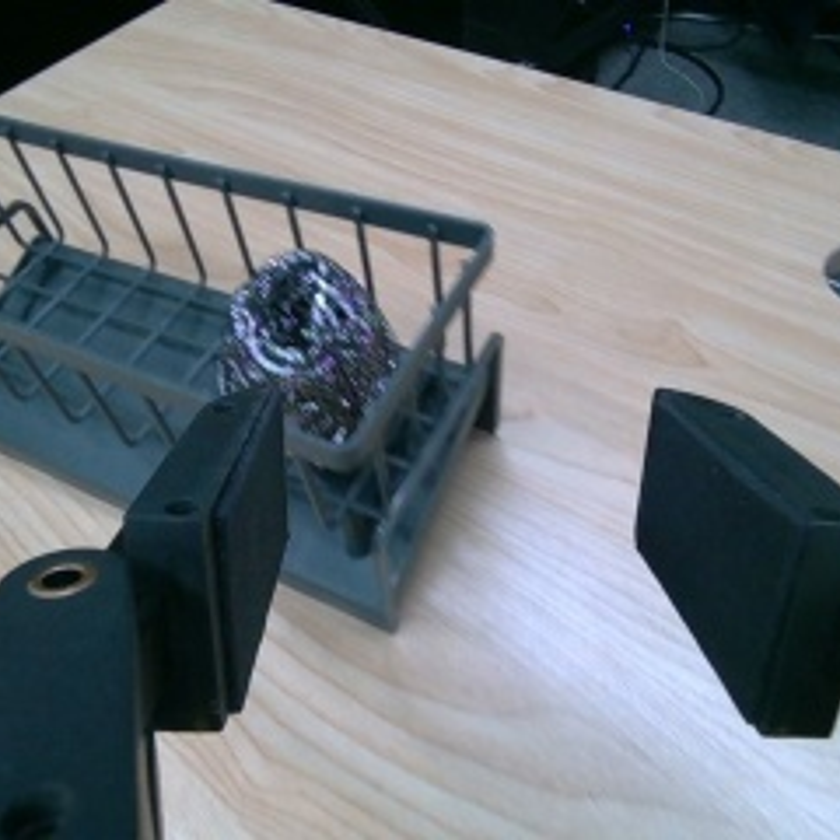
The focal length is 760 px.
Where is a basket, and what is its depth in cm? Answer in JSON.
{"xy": [43, 253], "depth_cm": 33.7}
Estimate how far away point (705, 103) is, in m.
1.55
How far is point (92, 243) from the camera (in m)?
0.41
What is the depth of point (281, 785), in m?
0.23
